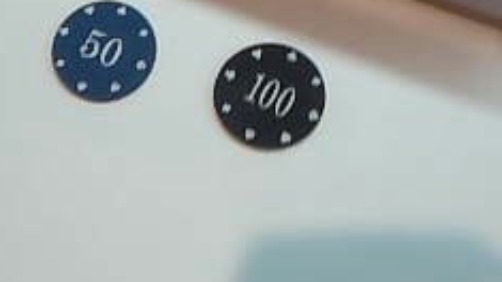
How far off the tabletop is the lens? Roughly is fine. Around 33 cm.
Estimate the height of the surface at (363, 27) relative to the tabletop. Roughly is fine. Around 0 cm.
